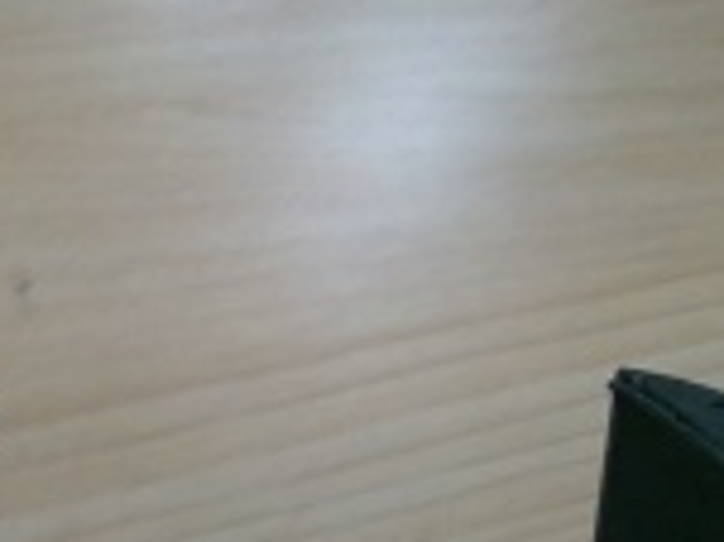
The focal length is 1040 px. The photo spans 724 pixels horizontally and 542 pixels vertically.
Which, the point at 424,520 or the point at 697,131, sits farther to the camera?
the point at 697,131

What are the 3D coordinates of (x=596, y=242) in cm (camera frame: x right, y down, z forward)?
(6.3, -0.7, 30.5)

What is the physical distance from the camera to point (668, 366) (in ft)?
0.894

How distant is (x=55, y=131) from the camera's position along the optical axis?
0.962 ft

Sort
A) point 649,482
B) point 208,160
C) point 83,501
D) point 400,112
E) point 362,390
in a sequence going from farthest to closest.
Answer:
1. point 400,112
2. point 208,160
3. point 362,390
4. point 83,501
5. point 649,482

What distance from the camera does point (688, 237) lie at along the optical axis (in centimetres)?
31.5

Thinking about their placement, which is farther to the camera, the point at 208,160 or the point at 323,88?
the point at 323,88

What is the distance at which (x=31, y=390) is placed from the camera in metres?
0.223

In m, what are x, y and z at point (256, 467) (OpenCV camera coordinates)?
(-0.023, 0.042, 0.221)

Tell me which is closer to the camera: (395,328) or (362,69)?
(395,328)

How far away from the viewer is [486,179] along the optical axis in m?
0.317

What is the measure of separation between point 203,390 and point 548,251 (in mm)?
111

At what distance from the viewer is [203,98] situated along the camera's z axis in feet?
1.047

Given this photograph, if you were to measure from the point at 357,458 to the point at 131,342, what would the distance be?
0.194ft

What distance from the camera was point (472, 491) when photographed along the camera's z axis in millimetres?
229

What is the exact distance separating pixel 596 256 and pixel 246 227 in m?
0.096

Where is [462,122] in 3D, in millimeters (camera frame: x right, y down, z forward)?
(29, -45, 336)

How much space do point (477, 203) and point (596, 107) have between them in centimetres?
7.4

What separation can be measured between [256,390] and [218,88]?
12.3 centimetres

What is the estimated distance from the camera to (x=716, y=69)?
0.390 meters

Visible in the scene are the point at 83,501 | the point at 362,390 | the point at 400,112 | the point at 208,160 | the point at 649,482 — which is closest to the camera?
the point at 649,482

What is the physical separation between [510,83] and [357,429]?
163 millimetres

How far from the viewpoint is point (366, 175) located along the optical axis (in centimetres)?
30.7
